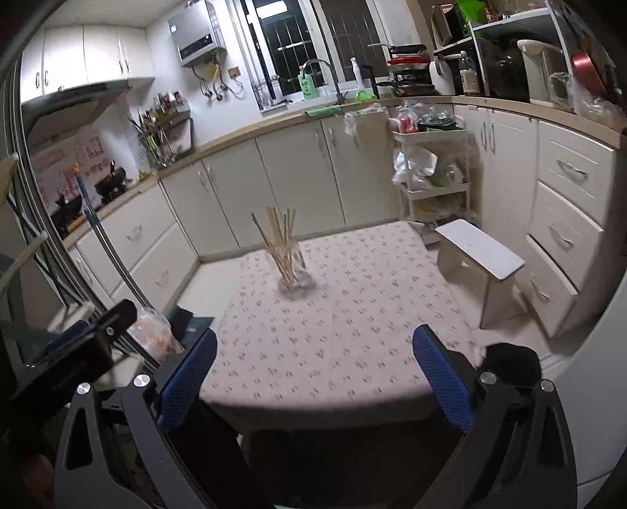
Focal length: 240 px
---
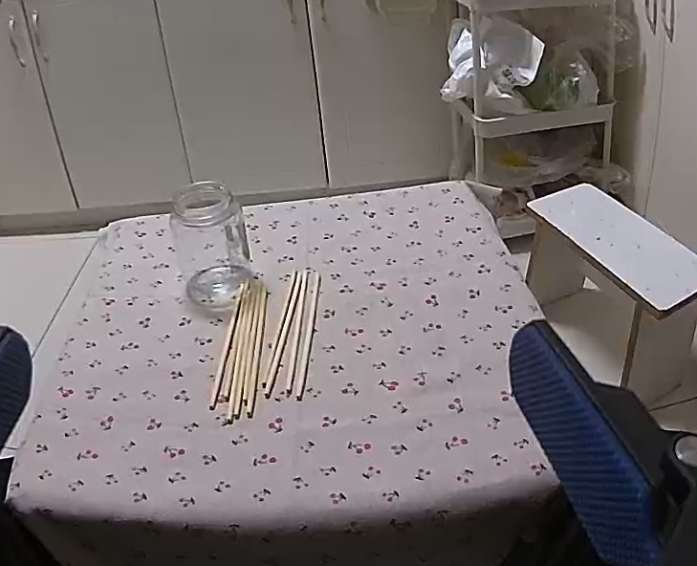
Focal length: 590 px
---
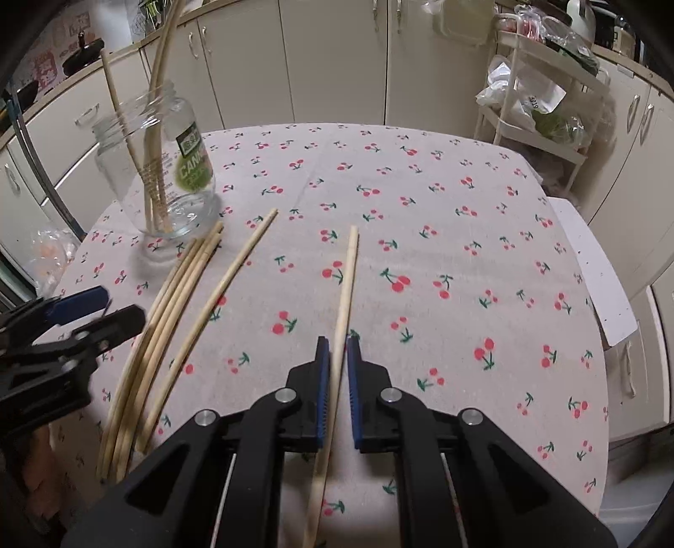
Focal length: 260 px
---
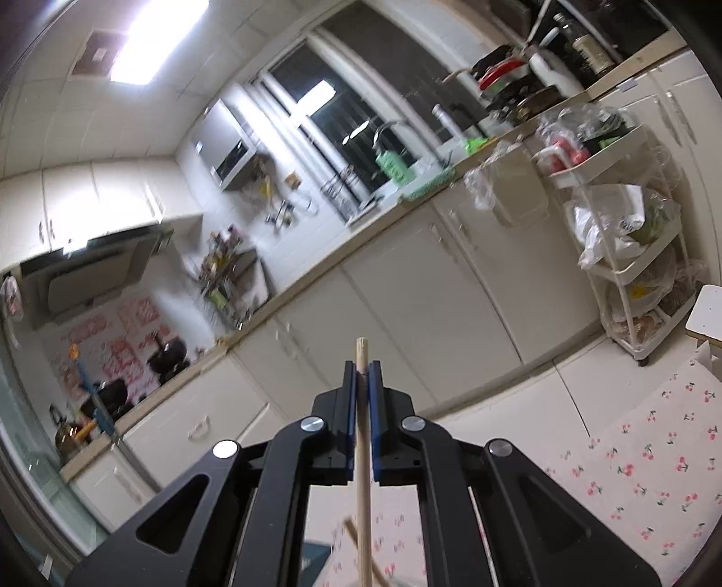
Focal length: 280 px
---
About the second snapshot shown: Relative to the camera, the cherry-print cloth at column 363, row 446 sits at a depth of 0.467 metres.
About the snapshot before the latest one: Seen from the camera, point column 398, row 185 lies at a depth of 0.193 metres.
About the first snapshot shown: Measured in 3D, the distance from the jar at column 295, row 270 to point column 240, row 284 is 0.170 metres.
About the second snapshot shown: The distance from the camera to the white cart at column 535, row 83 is 1.146 metres.
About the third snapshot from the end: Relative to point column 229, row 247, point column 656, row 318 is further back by 0.186 metres.
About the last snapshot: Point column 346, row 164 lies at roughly 1.476 metres from the camera.
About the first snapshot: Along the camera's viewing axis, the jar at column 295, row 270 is 0.575 metres out.
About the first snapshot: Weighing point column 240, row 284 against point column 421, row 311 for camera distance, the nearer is point column 421, row 311.
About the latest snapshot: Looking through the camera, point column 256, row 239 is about 1.627 metres away.
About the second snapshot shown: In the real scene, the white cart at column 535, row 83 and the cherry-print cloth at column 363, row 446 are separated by 0.947 metres, point to point.
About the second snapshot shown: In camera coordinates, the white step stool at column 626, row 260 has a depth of 0.890 metres.
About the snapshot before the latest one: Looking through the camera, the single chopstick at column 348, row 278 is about 0.150 metres away.
